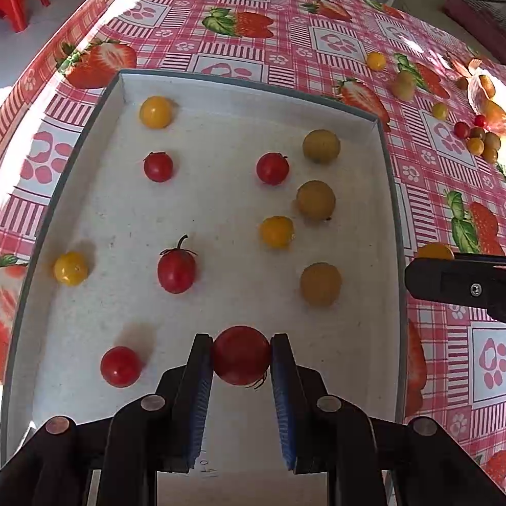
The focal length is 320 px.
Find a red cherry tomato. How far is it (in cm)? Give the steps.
Position in the image: (177, 265)
Opposite edges: (176, 246), (176, 293)
Apparent size = 293 − 246 = 47 px
Physical size ≈ 2.5 cm
Distance = focal length × physical size / apparent size = 320 × 2.5 / 47 = 17.0 cm
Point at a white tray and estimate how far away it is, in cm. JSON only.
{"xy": [239, 495], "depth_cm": 14.4}
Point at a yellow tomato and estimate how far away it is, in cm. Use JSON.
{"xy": [157, 110], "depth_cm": 20.4}
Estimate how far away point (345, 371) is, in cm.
17.7
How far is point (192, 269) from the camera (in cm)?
16.9
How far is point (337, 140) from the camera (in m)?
0.21
